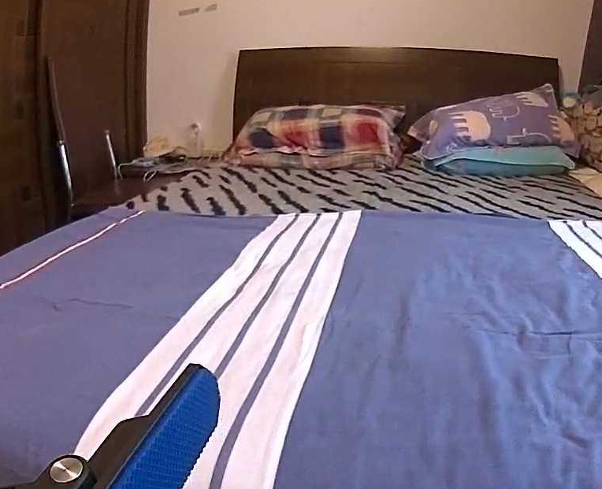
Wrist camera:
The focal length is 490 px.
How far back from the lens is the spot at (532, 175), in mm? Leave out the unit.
1609
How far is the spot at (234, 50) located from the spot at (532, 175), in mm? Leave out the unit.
1486
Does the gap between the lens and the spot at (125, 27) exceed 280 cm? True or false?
False
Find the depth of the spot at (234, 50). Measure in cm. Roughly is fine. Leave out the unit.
221
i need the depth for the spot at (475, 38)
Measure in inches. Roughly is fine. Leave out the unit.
76
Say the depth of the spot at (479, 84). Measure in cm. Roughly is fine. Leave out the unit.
192
